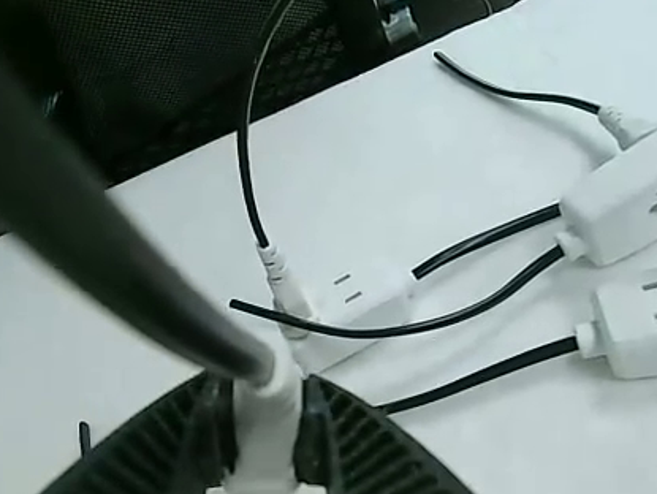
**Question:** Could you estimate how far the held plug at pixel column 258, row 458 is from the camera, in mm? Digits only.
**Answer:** 125

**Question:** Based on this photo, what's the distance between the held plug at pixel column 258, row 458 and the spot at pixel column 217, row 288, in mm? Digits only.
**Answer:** 229

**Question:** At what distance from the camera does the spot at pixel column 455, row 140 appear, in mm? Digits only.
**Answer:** 364

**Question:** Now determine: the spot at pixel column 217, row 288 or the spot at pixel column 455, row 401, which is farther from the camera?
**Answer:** spot at pixel column 217, row 288

